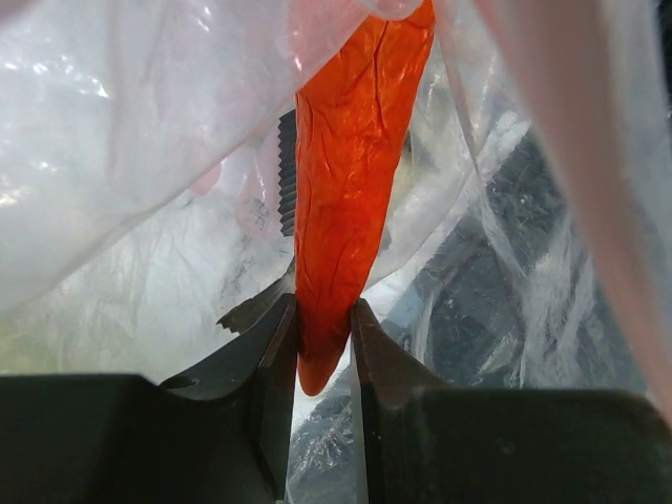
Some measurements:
Query: How far apart are the surface at <446, 282> and the surface at <4, 221> in real space, point to point? Tell me briefly.
Result: About 10.5 in apart.
Query: Report the depth difference of the surface at <446, 282> with respect to the surface at <4, 221>. Tell me briefly.
Result: Just about 3.0 in.
Query: Let me check the distance from the surface at <250, 293> to the surface at <105, 349>. Tell me briefly.
Result: 3.6 in or so.
Query: Distance of the surface at <476, 100> relative to the surface at <316, 121>? Tell me briefly.
Result: Looks like 7.5 in.
Query: Where along the depth axis is the surface at <105, 349>, counting from the camera? Tell me briefly.
Result: Approximately 9.6 in.
Query: Pick the nearer of the surface at <476, 100> and the surface at <316, 121>. Tell me briefly.
Result: The surface at <316, 121>, it seems.
Query: Depth to the surface at <250, 293>, please. Tell me briefly.
Result: Around 10.1 in.
